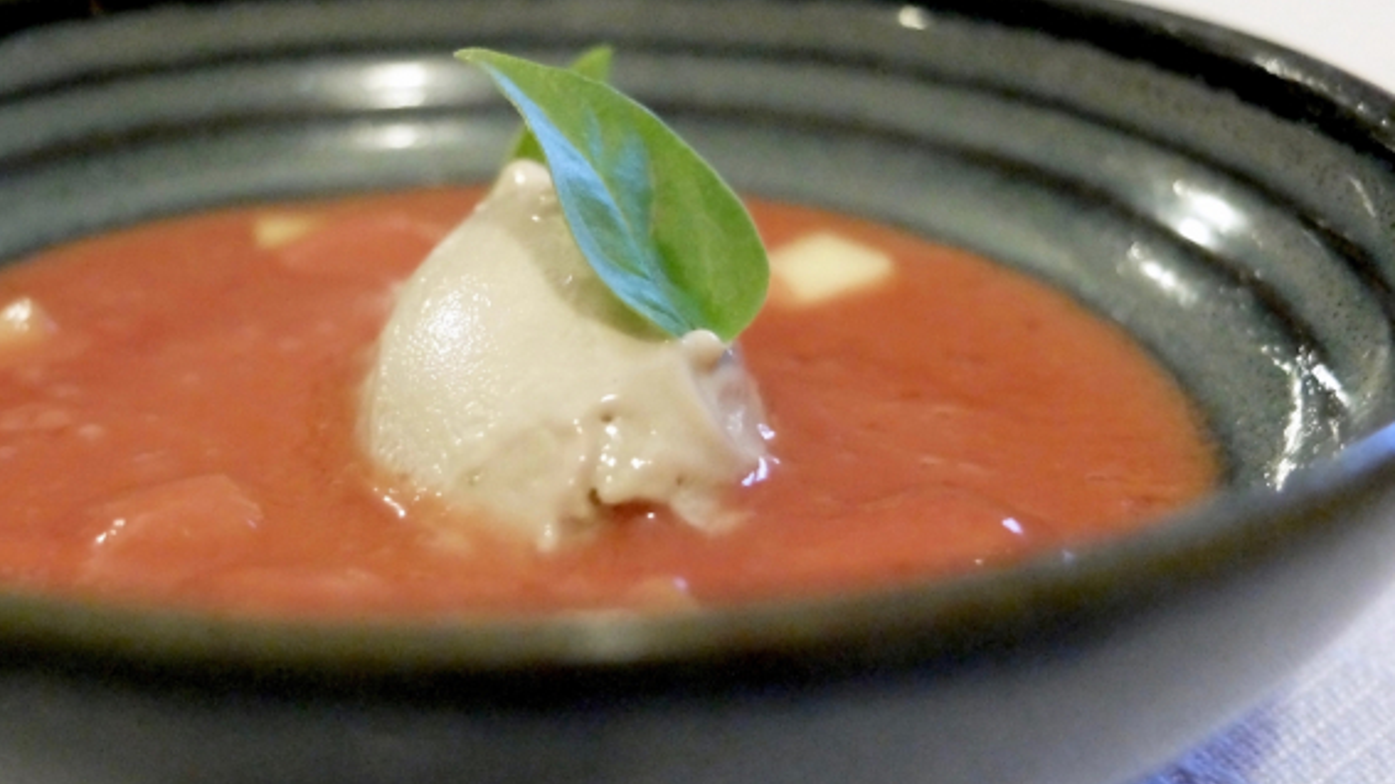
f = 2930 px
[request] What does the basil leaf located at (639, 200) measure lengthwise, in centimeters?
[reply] About 3.5 cm.
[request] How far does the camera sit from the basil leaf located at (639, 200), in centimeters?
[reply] About 27.1 cm.
